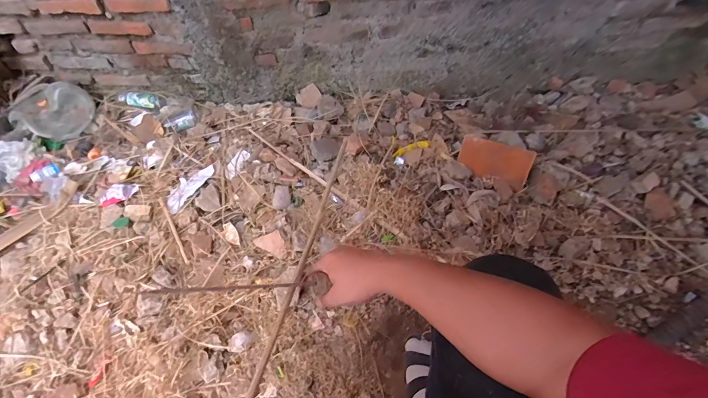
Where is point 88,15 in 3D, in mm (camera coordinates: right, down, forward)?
(-850, -589, 1099)

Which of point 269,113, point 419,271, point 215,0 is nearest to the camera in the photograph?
point 419,271

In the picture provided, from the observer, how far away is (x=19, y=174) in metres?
1.13

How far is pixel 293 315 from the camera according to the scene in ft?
2.76

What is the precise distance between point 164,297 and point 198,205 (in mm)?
271

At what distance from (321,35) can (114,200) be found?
834 millimetres

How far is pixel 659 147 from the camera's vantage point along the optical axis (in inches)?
43.84

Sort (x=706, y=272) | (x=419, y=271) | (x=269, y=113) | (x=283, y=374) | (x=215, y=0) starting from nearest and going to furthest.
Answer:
(x=419, y=271) < (x=283, y=374) < (x=706, y=272) < (x=215, y=0) < (x=269, y=113)

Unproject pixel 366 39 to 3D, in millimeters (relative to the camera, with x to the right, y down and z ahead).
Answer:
(42, -538, 1160)

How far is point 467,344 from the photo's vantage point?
0.39m

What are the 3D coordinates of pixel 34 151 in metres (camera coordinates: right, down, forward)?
(-1.089, -0.163, 1.170)

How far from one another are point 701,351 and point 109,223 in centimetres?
154.5

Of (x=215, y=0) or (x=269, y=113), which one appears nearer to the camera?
(x=215, y=0)

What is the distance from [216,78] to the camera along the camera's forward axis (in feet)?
4.03

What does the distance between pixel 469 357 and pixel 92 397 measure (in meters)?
0.84

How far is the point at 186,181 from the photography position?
1094 mm

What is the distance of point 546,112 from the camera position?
1.24 metres

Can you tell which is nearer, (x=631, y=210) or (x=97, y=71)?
(x=631, y=210)

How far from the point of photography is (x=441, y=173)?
101.0cm

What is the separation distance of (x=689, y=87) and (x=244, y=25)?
1.64m

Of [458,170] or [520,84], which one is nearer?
[458,170]

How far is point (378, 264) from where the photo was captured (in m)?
0.45

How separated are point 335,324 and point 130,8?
1.14m
